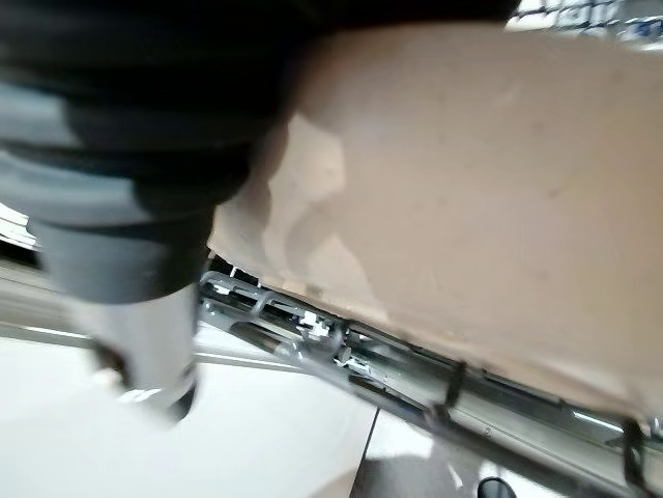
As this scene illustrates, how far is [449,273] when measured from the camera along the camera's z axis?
0.061 metres

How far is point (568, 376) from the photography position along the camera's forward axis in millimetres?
63

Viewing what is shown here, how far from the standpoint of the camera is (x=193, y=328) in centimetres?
8.1

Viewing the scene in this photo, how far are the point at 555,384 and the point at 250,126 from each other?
0.076 metres

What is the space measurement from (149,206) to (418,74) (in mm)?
45

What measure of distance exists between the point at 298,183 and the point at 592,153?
0.148 feet

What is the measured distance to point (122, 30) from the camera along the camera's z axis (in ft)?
0.120

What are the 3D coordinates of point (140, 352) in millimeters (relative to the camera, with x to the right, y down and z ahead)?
(-41, 20, 76)

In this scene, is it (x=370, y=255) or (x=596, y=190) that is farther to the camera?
(x=370, y=255)

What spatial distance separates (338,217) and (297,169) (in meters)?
0.012

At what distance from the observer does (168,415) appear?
93 mm

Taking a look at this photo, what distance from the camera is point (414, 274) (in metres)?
0.064

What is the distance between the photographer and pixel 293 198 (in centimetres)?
6.6

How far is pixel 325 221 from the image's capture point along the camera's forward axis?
2.59 inches

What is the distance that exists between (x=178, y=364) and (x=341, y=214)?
57 mm

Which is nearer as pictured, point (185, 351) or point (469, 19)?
point (469, 19)

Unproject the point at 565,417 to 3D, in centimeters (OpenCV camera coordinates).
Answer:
(6.0, 3.7, 8.0)

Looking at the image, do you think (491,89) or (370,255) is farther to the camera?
(370,255)

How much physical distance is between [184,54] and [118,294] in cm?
4.4

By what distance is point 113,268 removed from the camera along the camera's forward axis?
0.193 ft

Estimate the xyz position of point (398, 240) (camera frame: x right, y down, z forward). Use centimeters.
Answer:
(1.5, -0.5, 6.2)
